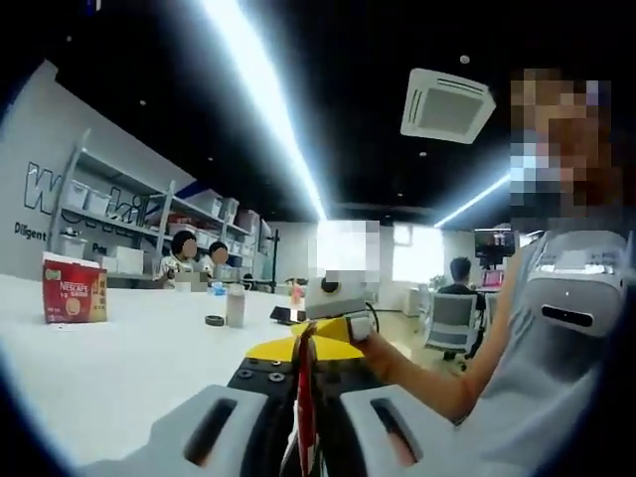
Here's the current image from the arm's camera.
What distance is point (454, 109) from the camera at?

135 cm

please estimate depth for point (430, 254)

458 cm

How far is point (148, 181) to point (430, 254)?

599 cm

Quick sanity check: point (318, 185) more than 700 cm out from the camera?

no

